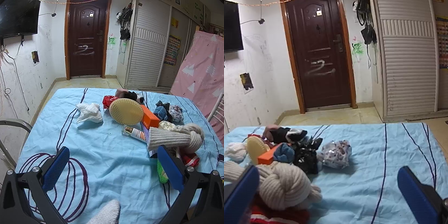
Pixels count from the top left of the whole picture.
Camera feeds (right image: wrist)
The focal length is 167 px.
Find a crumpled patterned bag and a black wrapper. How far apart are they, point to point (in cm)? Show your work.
Crumpled patterned bag: pixel (336, 153), depth ≈ 28.0 cm
Black wrapper: pixel (306, 158), depth ≈ 27.5 cm
Difference across the image ≈ 5.1 cm
Depth difference = 28.0 - 27.5 = 0.5 cm
Distance = sqrt(difference across the image^2 + depth difference^2) = sqrt(5.1^2 + 0.5^2) = 5.1 cm
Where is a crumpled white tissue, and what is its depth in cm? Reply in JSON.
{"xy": [236, 151], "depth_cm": 33.4}
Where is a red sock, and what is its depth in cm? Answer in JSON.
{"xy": [279, 219], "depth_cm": 16.0}
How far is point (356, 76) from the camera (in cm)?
239.5
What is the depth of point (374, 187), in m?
0.221
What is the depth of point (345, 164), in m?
0.270
